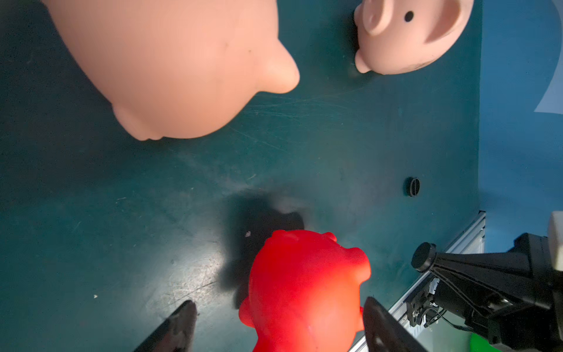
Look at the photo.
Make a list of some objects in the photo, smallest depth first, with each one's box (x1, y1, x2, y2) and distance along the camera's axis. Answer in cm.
1. pink piggy bank: [42, 0, 299, 140], 8.8 cm
2. red pig toy: [239, 230, 371, 352], 14.5 cm
3. pink piggy bank: [354, 0, 474, 75], 20.0 cm
4. black round plastic cap: [406, 177, 420, 197], 35.7 cm

